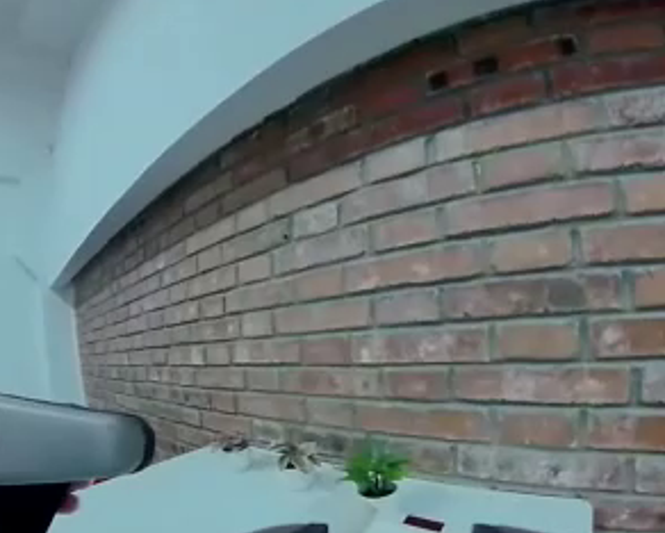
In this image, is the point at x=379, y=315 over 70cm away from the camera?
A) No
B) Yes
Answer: A
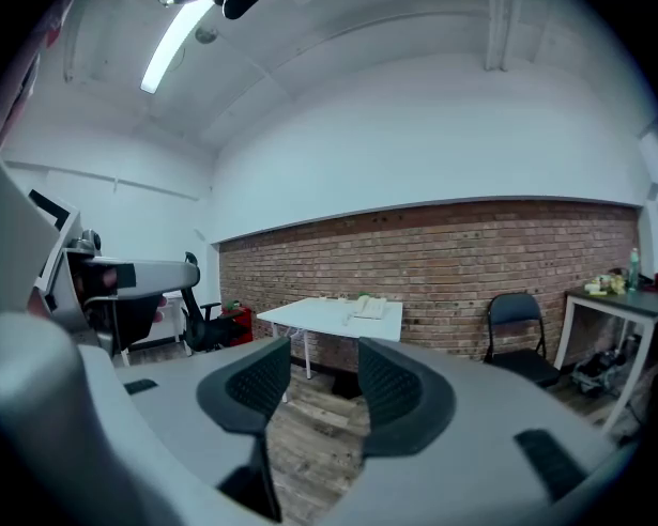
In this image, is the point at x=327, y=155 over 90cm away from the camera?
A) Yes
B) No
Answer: A
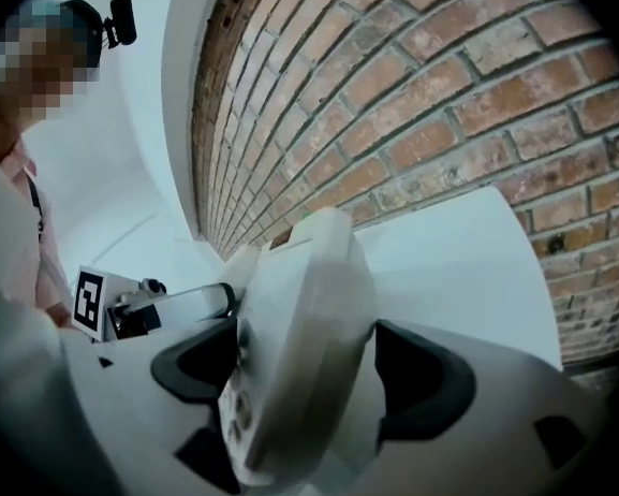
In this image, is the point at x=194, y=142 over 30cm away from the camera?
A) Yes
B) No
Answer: A
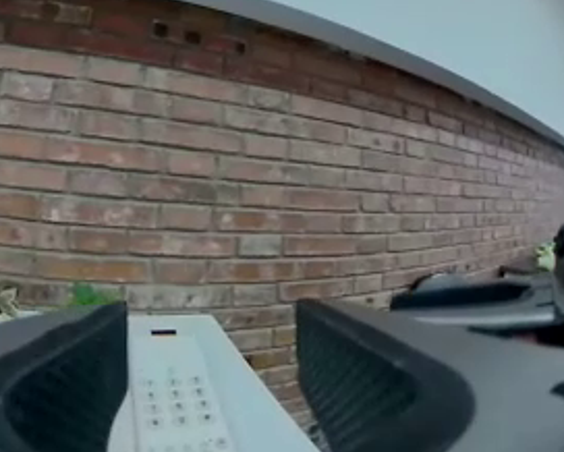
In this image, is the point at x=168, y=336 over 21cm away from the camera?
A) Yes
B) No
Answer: A
